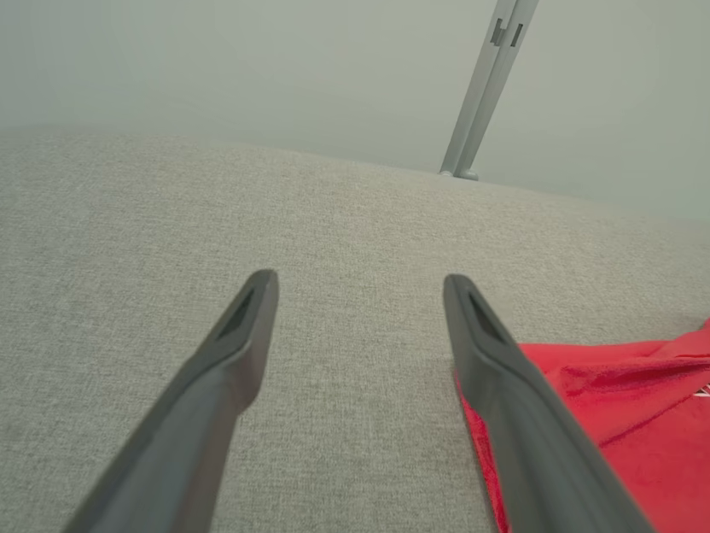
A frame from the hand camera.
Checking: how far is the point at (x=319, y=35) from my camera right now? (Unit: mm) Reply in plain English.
About 596 mm from the camera.

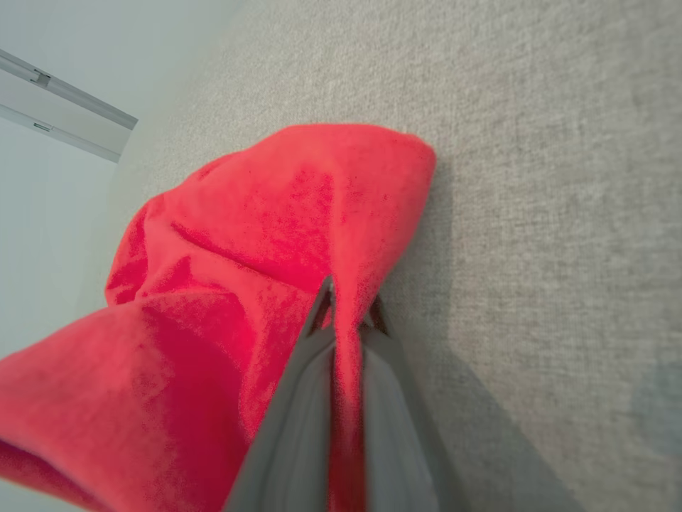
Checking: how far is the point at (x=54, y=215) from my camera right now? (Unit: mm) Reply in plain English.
About 735 mm from the camera.

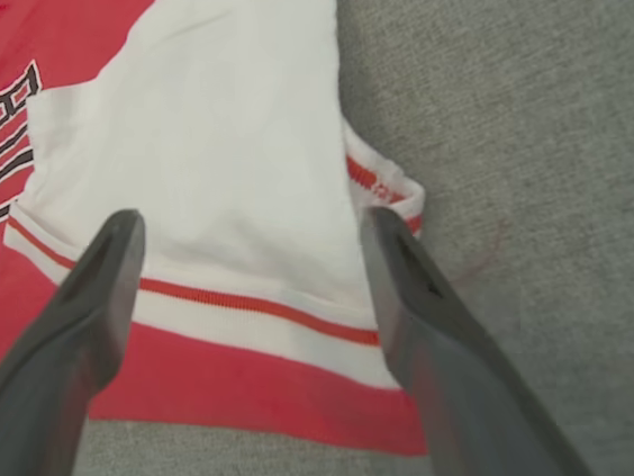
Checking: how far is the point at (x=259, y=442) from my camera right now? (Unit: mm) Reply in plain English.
About 145 mm from the camera.

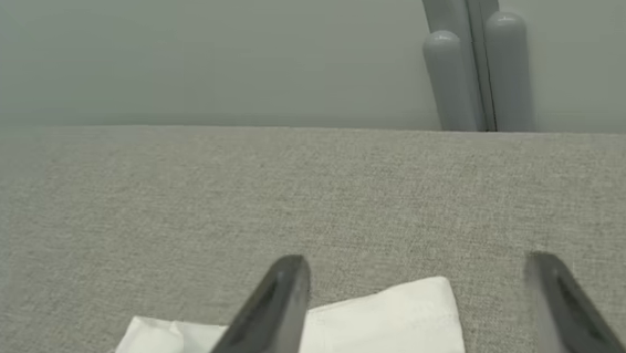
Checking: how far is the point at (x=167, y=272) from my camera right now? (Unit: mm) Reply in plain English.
About 234 mm from the camera.

